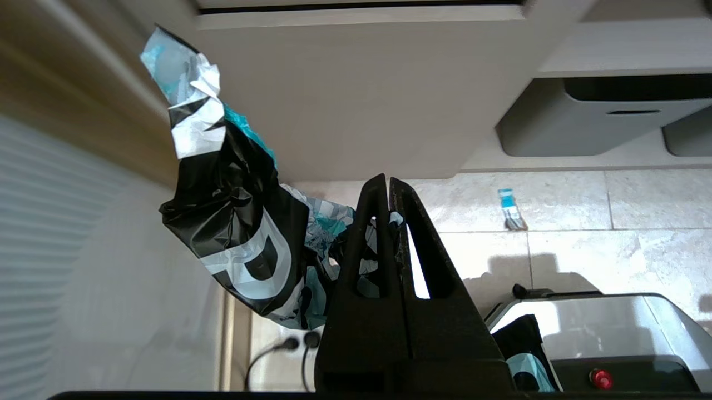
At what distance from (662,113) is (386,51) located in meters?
0.516

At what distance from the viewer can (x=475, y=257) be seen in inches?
33.07

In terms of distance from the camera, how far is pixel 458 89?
1.493 ft

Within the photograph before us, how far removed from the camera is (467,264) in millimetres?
840

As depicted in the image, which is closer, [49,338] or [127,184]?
[49,338]

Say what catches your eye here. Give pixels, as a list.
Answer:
- black wrapper (240, 223)

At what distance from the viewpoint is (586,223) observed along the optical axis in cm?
84.5

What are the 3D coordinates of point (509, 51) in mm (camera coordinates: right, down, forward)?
(163, -161, 381)

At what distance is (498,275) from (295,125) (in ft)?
1.898

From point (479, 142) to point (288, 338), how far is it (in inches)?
22.63

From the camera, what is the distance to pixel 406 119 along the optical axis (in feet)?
1.775

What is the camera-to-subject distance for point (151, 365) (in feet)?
1.601

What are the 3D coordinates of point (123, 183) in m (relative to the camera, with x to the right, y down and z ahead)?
(-0.273, -0.025, 0.429)

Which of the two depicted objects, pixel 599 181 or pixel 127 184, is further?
pixel 599 181

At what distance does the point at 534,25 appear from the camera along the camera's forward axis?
341 millimetres

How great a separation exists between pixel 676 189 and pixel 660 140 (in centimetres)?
12.4

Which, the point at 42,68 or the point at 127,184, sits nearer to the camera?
the point at 42,68

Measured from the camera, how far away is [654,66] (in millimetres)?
445
